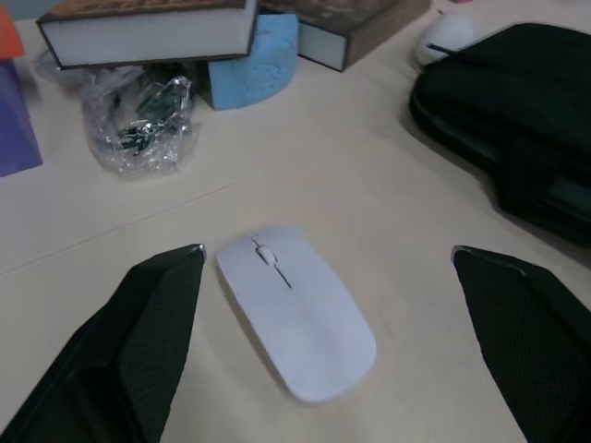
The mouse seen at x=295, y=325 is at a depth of 20.4 centimeters.
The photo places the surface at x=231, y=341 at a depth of 20.1 centimeters.
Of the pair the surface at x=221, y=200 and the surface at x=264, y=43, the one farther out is the surface at x=264, y=43.
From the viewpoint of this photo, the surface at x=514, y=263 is 7.9 centimeters away.
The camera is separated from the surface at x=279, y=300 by 21.3 centimeters.
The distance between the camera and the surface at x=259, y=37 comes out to 34.1 centimeters.
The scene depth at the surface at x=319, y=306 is 21.0 centimeters.
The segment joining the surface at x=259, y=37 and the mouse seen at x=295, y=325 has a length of 27.0 centimeters.
